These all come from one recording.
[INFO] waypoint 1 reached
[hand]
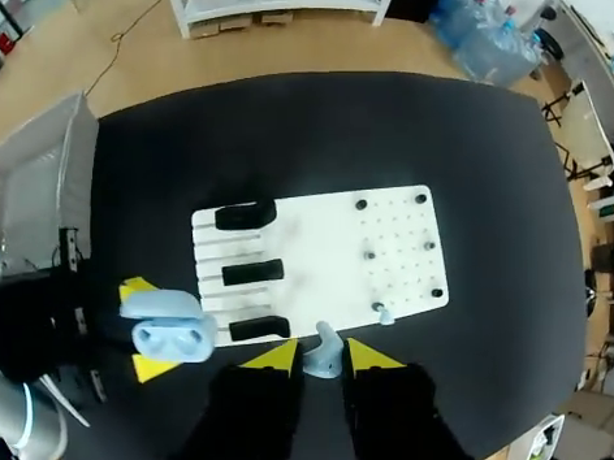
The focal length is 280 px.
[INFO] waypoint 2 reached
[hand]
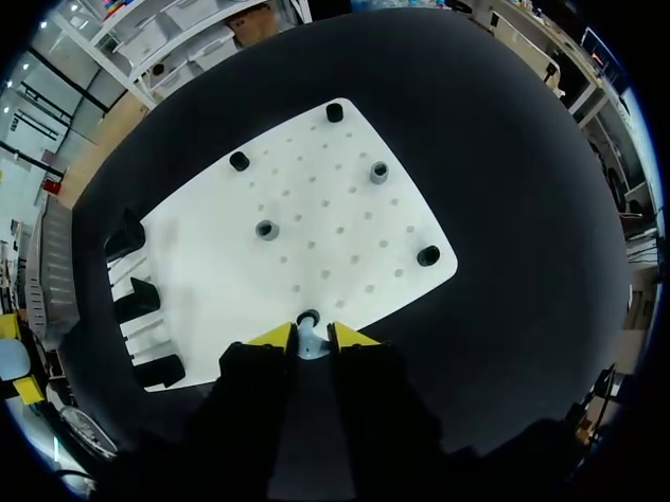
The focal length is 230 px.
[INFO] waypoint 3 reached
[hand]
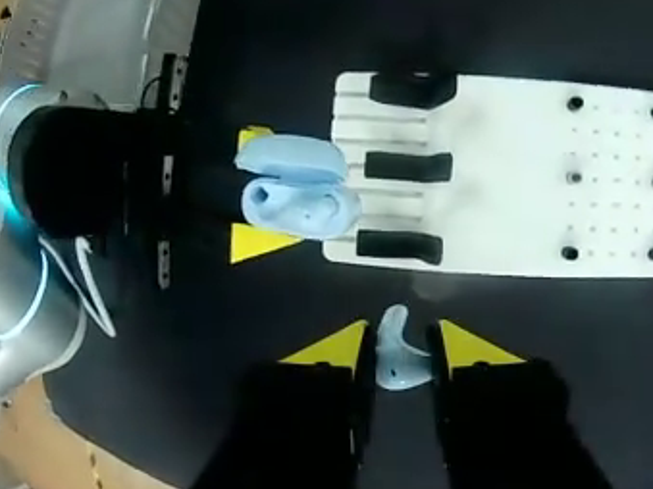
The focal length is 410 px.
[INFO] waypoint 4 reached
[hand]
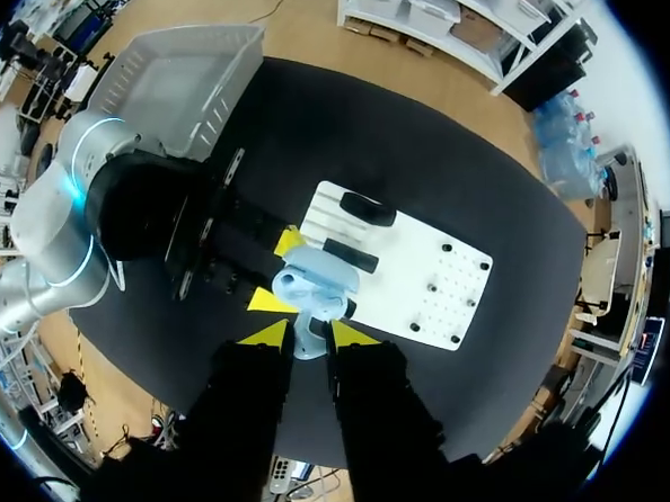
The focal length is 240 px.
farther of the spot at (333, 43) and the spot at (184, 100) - the spot at (333, 43)
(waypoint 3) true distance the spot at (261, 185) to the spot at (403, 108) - 7.0 inches
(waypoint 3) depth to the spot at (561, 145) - 10.7 inches
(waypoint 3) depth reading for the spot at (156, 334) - 16.2 inches
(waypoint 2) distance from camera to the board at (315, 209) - 5.6 inches
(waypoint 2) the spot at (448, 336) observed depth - 5.1 inches
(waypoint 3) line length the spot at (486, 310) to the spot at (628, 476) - 10.0 inches
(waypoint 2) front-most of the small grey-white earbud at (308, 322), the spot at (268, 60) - the small grey-white earbud at (308, 322)
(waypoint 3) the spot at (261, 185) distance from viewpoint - 7.0 inches
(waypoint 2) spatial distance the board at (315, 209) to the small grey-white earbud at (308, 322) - 2.8 inches
